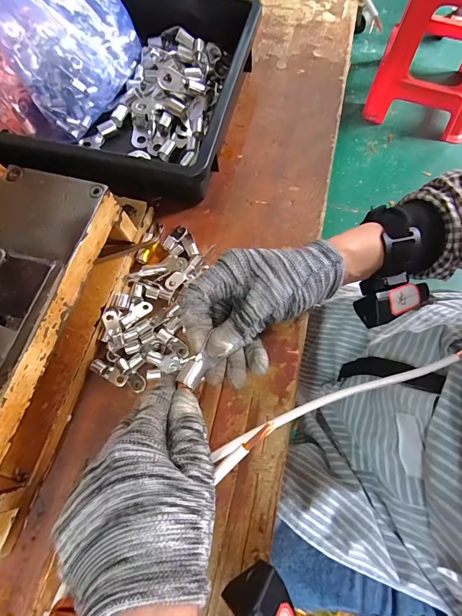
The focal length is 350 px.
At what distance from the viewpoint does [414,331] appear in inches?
14.93

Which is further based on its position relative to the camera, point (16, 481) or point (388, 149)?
point (388, 149)

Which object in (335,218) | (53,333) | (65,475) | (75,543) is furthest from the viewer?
(335,218)

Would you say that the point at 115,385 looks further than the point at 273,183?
No

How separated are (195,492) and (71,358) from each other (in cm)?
18.0

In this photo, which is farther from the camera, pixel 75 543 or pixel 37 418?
pixel 37 418

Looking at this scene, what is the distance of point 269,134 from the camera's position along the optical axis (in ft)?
1.29

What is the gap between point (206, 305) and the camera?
0.25m

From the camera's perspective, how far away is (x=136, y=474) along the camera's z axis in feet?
0.61

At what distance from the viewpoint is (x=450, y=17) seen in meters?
1.13

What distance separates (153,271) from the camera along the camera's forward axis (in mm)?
340

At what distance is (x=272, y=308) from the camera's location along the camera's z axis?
0.24 meters

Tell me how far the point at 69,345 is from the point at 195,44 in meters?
0.36

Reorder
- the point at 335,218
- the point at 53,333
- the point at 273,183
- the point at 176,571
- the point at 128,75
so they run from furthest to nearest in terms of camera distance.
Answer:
the point at 335,218 > the point at 128,75 > the point at 273,183 > the point at 53,333 > the point at 176,571

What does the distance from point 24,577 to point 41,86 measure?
428 millimetres

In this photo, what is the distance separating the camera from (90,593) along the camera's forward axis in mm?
175

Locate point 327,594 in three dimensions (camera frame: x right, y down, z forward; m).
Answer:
(0.100, 0.292, 0.353)

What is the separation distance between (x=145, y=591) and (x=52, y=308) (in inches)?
7.14

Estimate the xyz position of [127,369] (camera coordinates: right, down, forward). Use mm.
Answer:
(-87, 52, 312)

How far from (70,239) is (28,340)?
7.7 centimetres

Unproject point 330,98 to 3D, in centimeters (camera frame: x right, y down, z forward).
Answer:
(12.1, -25.3, 39.9)

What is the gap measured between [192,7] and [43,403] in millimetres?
457

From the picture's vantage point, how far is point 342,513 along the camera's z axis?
0.35 m
